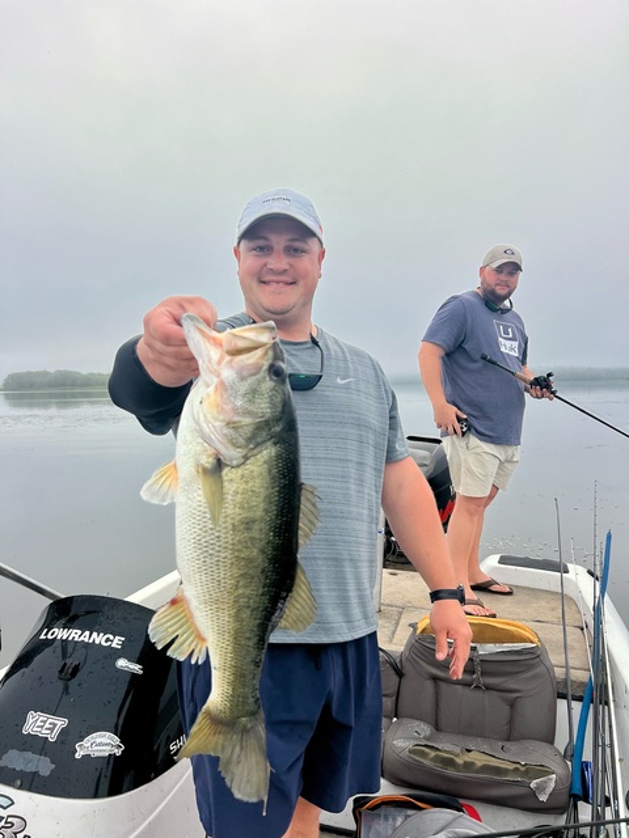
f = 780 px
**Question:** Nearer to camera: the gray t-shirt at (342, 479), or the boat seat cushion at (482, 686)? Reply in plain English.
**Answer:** It looks like the gray t-shirt is nearer.

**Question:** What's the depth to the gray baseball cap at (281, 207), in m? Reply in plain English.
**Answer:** Close to 1.73 m.

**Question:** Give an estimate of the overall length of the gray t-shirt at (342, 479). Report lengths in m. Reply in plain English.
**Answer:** It's about 0.67 m long.

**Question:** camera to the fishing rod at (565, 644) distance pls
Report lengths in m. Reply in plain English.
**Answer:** 2.58 m.

